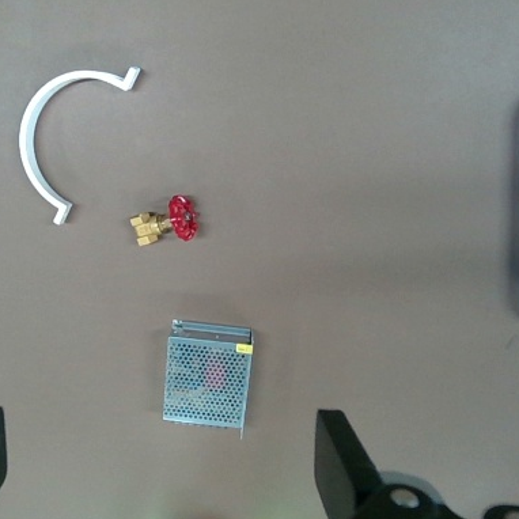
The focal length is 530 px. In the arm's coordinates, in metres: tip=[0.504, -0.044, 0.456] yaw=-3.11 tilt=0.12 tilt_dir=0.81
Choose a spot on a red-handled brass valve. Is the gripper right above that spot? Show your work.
Red-handled brass valve: pixel (181, 220)
Where the gripper would land: (217, 224)
Gap right in the picture ~ -0.038 m
Gap up in the picture ~ 0.010 m
Picture right, in the arm's axes = (cos(yaw), sin(yaw)) = (cos(-3.11), sin(-3.11)) = (-1.000, -0.032)
Picture up, in the arm's axes = (-sin(yaw), cos(yaw)) = (0.032, -1.000)
Move = gap right * picture right + gap up * picture up = -0.038 * (-1.000, -0.032) + 0.010 * (0.032, -1.000) = (0.038, -0.009) m
Target = tip + move = (0.504, -0.044) + (0.038, -0.009) = (0.542, -0.053) m
Length of the move = sqrt(0.038**2 + (-0.009)**2) = 0.039 m
Lined up (within 0.02 m)? 0.039 >= 0.02, so no
